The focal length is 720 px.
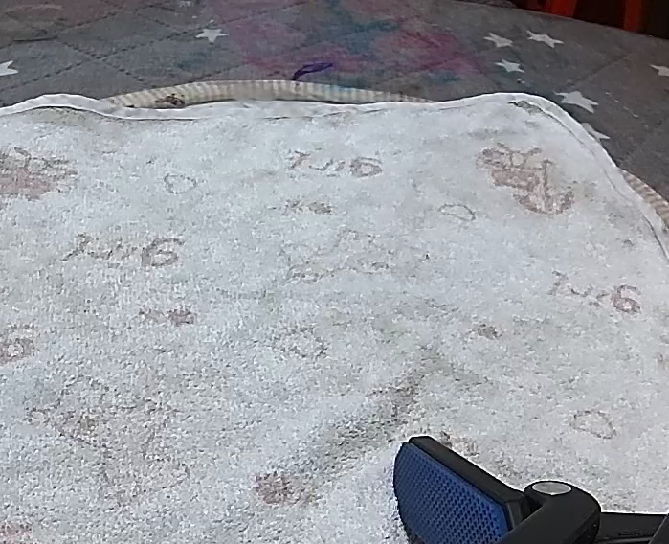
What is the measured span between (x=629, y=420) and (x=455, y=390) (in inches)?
2.10

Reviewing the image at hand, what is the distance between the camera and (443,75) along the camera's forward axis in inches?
14.18

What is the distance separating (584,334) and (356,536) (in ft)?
0.345

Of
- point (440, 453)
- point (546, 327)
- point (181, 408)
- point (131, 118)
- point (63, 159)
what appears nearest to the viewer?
point (440, 453)

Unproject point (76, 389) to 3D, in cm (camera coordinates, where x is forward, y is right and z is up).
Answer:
(16.7, -6.3, -2.9)

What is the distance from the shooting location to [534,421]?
183 mm

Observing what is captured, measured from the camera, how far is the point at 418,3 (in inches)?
18.06

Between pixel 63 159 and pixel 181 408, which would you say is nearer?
pixel 181 408

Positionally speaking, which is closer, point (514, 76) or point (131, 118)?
point (131, 118)

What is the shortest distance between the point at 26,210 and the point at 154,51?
0.490 ft

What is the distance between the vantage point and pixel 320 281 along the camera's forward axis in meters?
0.215

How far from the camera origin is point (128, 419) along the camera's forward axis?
0.533 ft

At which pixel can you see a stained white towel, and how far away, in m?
(247,319), 0.197 m

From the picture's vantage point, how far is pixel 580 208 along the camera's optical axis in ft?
0.890

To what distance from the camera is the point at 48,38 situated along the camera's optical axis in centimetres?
34.3

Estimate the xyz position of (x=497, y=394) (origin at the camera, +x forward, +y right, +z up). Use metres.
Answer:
(0.189, 0.045, -0.032)

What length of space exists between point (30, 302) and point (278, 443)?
3.24 inches

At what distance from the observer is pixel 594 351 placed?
20.9cm
